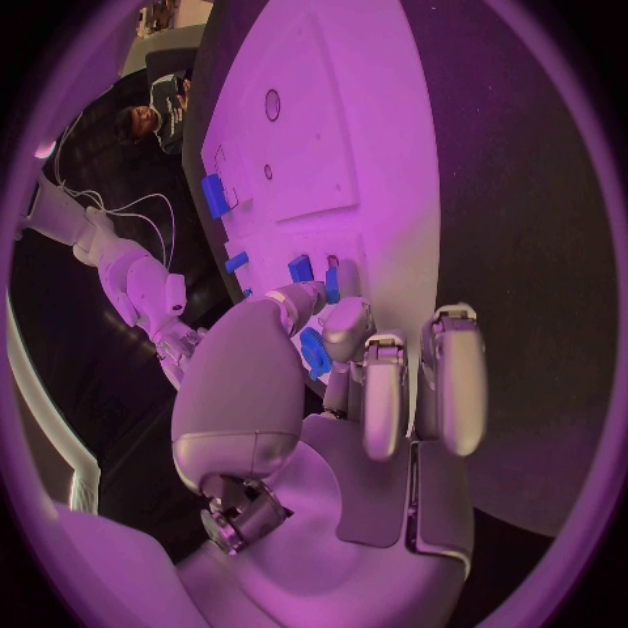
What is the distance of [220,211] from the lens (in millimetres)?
246

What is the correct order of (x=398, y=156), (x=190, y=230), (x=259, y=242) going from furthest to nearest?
(x=190, y=230)
(x=259, y=242)
(x=398, y=156)

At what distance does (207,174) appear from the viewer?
272mm

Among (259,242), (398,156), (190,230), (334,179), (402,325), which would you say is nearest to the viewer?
(398,156)

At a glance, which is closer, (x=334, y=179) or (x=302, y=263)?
(x=334, y=179)

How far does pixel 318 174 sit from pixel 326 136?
23 millimetres

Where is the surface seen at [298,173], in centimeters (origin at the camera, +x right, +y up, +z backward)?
(-1.6, 9.1, -12.5)

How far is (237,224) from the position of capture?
0.269m

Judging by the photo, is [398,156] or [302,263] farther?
[302,263]

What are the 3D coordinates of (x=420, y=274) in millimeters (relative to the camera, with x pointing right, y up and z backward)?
(67, 22, -104)

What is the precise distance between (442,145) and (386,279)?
0.081 metres

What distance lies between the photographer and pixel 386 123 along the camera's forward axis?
2.87 inches

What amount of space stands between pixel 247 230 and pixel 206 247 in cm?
91.0

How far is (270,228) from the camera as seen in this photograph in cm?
20.3

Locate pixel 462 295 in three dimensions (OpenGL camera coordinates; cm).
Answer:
(9.1, 1.0, -9.0)

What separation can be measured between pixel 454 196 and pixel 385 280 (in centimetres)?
6.8

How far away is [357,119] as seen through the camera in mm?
81

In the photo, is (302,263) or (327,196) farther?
(302,263)

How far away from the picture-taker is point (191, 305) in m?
0.950

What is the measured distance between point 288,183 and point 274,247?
0.287 ft

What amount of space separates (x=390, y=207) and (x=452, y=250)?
43 millimetres

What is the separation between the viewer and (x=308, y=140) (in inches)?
4.10

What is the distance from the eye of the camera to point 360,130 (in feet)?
0.276
